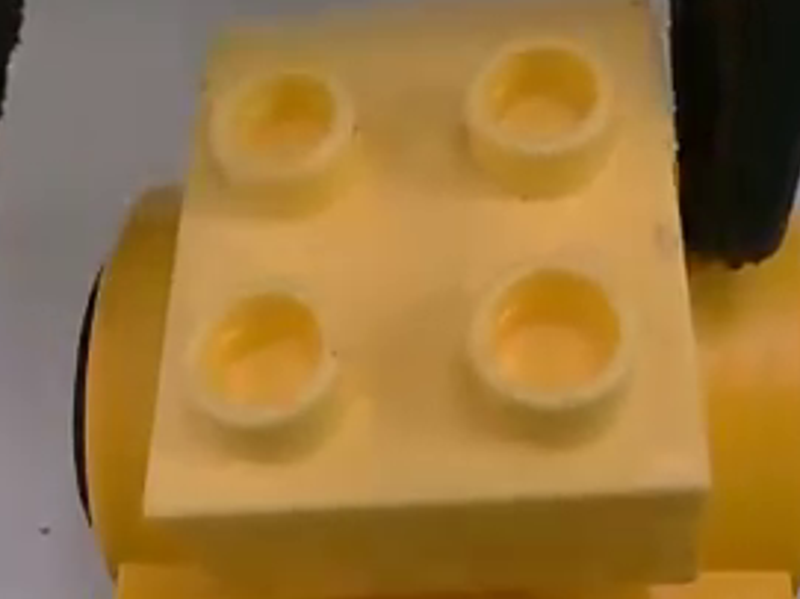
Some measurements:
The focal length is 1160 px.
[INFO] lens-to-paler yellow block at (435, 302) distance (mm): 70
[INFO] estimated width of the paler yellow block at (435, 302) (mm): 32
